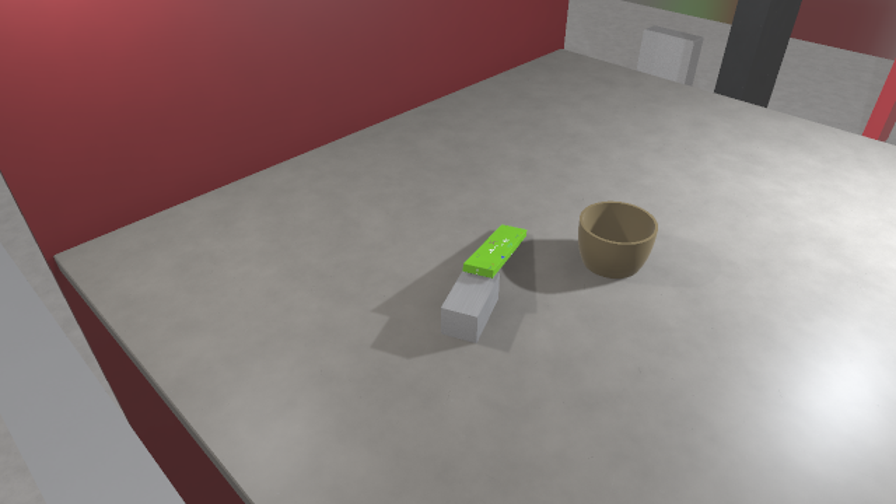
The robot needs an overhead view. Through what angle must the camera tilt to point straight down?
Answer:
53 deg
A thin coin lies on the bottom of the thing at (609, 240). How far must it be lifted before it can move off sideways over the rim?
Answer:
65mm
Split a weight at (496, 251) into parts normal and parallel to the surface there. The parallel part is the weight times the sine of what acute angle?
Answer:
16 deg
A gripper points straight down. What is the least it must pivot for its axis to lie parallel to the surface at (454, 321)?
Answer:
0 deg
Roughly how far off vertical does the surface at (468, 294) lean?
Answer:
90 deg
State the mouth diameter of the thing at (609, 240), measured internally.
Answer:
101mm
